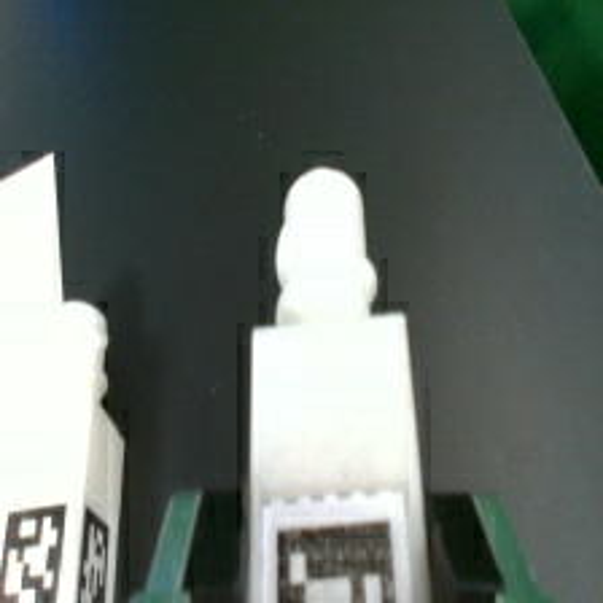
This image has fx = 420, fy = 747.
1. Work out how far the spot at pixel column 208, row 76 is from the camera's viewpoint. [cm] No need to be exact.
about 23 centimeters
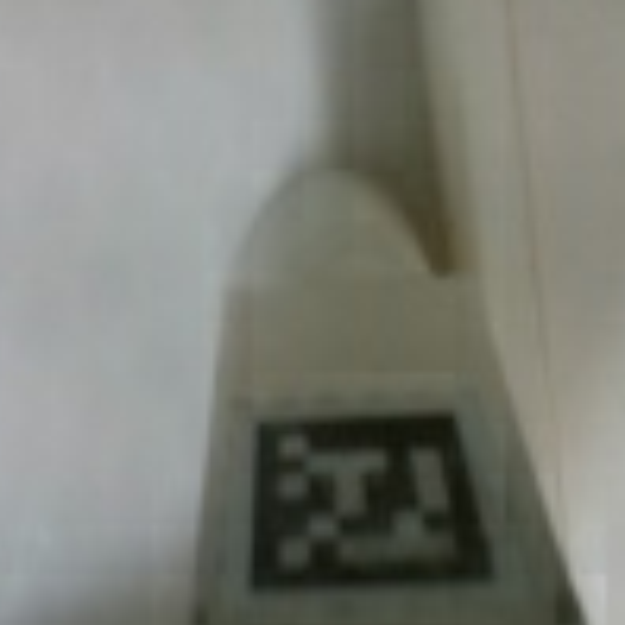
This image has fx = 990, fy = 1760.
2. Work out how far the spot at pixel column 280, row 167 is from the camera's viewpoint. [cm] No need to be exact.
about 15 centimeters
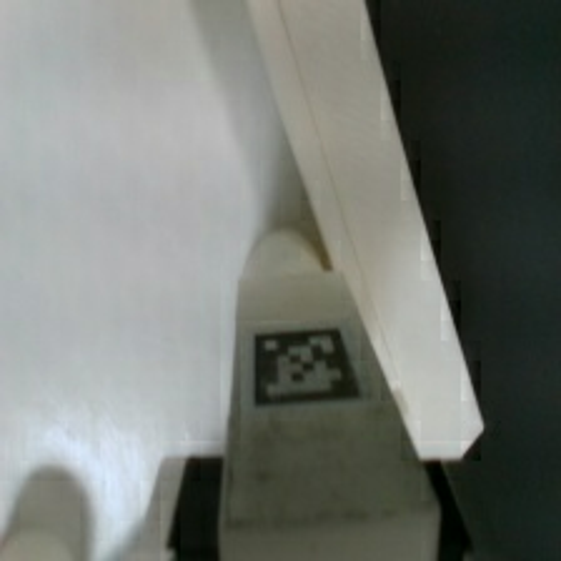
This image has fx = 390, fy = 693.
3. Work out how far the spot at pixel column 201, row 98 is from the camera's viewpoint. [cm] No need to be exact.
about 13 centimeters
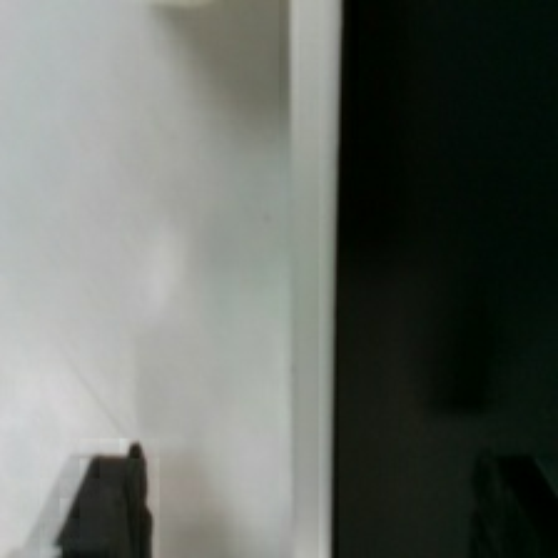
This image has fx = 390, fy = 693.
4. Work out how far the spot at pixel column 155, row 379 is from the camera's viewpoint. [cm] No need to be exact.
about 9 centimeters
